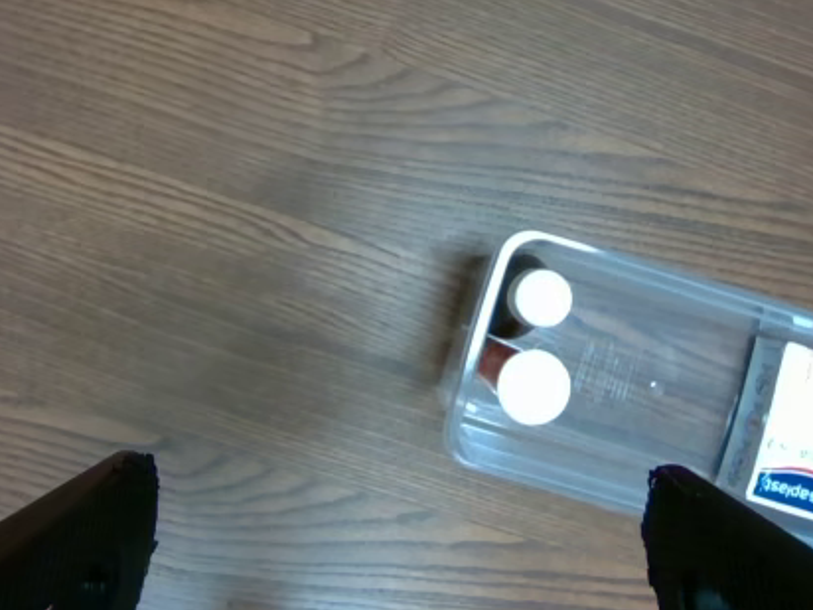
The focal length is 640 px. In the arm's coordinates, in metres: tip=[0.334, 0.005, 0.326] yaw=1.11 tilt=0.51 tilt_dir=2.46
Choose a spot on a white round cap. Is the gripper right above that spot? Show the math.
White round cap: pixel (535, 381)
Where the gripper would land: (337, 333)
Gap right in the image ≈ 0.088 m
Gap up in the image ≈ -0.012 m
Image right, in the arm's axes = (cos(yaw), sin(yaw)) = (cos(1.11), sin(1.11)) = (0.445, 0.896)
Image up, in the arm's axes = (-sin(yaw), cos(yaw)) = (-0.896, 0.445)
Move = gap right · image right + gap up · image up = 0.088 · (0.445, 0.896) + (-0.012) · (-0.896, 0.445) = (0.050, 0.074) m
Goal = tip + move = (0.334, 0.005) + (0.050, 0.074) = (0.384, 0.079) m
Length of the move = √(0.050² + 0.074²) = 0.089 m
Lined up (within 0.02 m)? 0.089 ≥ 0.02, so no
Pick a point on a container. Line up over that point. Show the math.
Container: pixel (665, 342)
Where the gripper would land: (337, 333)
Gap right in the image ≈ 0.231 m
Gap up in the image ≈ -0.006 m
Image right, in the arm's axes = (cos(yaw), sin(yaw)) = (cos(1.11), sin(1.11)) = (0.445, 0.896)
Image up, in the arm's axes = (-sin(yaw), cos(yaw)) = (-0.896, 0.445)
Move = gap right · image right + gap up · image up = 0.231 · (0.445, 0.896) + (-0.006) · (-0.896, 0.445) = (0.108, 0.204) m
Goal = tip + move = (0.334, 0.005) + (0.108, 0.204) = (0.442, 0.209) m
Length of the move = √(0.108² + 0.204²) = 0.231 m
Lined up already (within 0.02 m)? 0.231 ≥ 0.02, so no
